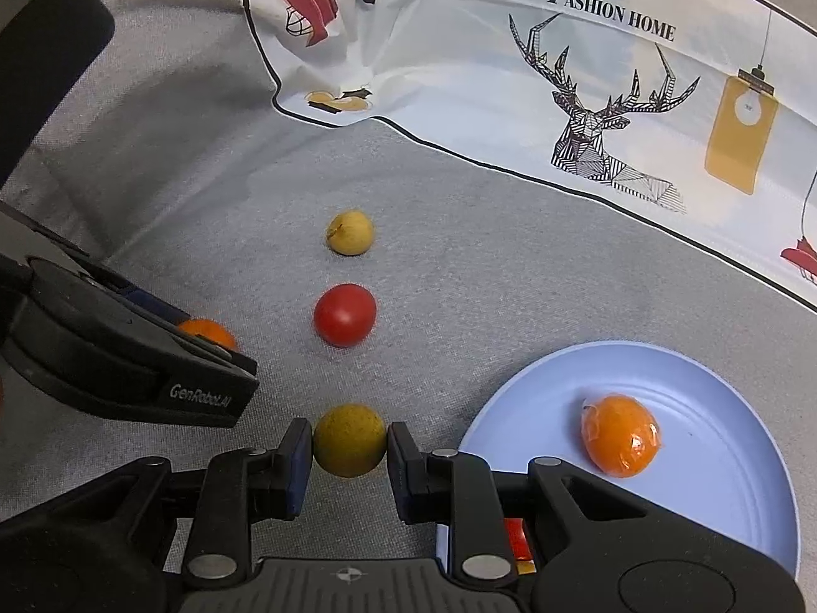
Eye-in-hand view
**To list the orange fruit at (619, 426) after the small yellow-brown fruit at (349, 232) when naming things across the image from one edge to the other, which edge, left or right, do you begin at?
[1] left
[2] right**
[1] left

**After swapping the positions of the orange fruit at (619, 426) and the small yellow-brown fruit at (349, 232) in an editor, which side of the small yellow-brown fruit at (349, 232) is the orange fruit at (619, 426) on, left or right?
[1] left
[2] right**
[1] left

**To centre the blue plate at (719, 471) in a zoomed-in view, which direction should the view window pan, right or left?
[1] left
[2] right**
[2] right

